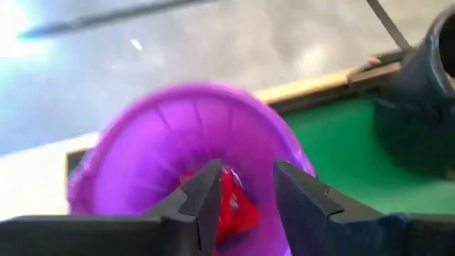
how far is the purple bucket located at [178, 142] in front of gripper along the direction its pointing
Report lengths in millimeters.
Approx. 130 millimeters.

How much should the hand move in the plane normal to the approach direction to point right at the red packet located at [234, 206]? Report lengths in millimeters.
4 millimeters left, 103 millimeters down.

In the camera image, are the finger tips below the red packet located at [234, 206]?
No.

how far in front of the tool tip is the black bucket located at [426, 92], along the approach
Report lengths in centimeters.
Approx. 10.4 centimeters.

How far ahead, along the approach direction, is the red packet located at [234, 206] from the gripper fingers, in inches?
Approx. 4.1 inches.

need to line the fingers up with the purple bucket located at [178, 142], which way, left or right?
Left.

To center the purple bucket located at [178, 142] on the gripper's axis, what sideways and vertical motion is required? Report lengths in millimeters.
65 millimeters left, 41 millimeters down.

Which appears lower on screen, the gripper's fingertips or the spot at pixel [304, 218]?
The spot at pixel [304, 218].

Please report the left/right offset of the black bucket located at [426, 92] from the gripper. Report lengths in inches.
6.5 inches right.

